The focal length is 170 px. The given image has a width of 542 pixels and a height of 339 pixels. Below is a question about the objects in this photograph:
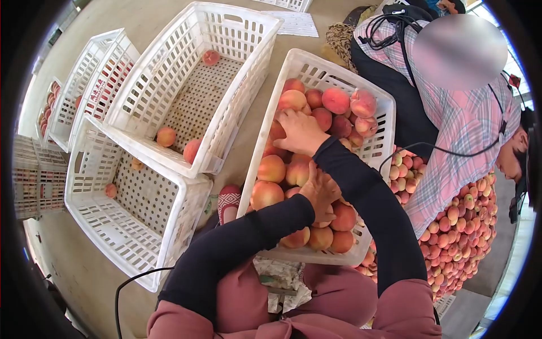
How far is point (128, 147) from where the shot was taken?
0.30 meters

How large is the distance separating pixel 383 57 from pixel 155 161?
0.66 metres

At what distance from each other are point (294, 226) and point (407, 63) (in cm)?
50.5

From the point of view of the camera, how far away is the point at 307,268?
22.10 inches

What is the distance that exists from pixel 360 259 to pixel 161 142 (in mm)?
738

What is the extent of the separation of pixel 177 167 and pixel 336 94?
43.7cm

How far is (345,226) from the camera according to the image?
0.41m

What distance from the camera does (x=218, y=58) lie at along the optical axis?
0.60m

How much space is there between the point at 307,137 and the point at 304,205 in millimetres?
123

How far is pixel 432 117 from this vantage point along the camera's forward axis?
30.8 cm

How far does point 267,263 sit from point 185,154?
0.51m

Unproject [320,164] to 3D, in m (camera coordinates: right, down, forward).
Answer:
(0.077, -0.007, 0.298)

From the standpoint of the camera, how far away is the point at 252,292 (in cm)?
22.0

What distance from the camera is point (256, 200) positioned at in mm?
373

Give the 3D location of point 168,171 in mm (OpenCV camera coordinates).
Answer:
(-226, 7, 315)

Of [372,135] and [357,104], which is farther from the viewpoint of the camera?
[372,135]

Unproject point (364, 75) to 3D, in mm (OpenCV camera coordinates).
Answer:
(286, -300, 449)

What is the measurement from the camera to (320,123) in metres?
0.48

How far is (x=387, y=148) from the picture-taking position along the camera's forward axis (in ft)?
1.34
